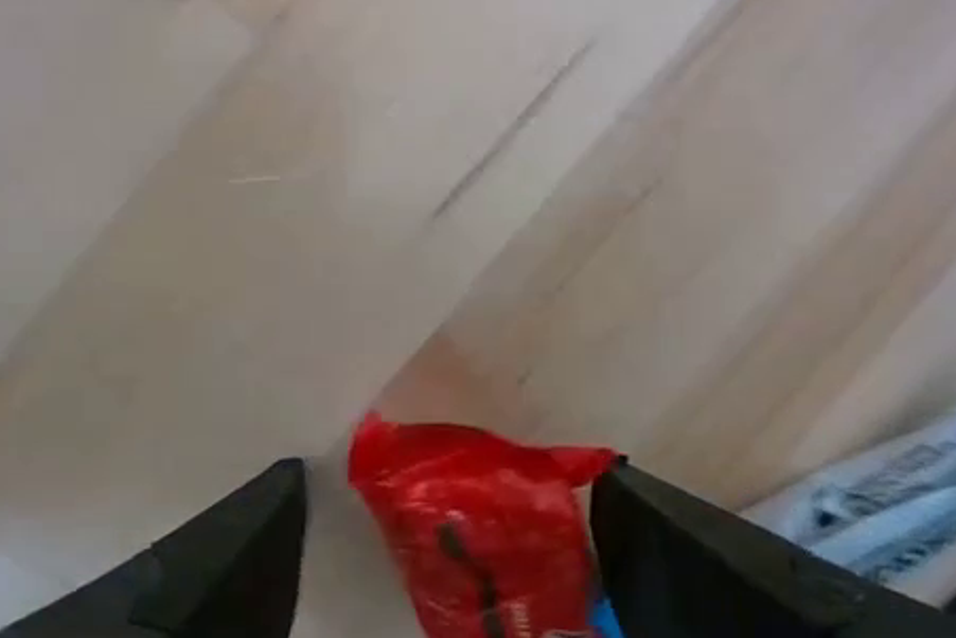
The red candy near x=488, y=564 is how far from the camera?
3.7 in
